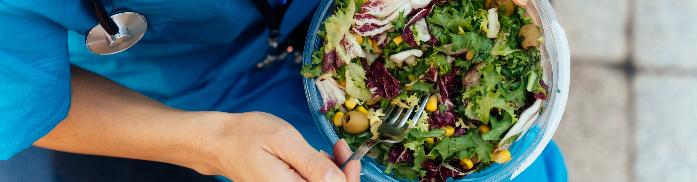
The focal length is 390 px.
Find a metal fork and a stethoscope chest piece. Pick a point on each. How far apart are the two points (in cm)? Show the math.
Metal fork: at (390, 128), depth ≈ 34.2 cm
Stethoscope chest piece: at (119, 39), depth ≈ 25.4 cm
Difference across the image ≈ 19.8 cm
Depth difference = 34.2 − 25.4 = 8.8 cm
Straight-line distance = √(difference across the image² + depth difference²) = √(19.8² + 8.8²) = 21.7 cm
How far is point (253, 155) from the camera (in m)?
0.260
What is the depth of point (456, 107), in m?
0.356
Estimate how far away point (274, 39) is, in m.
0.356
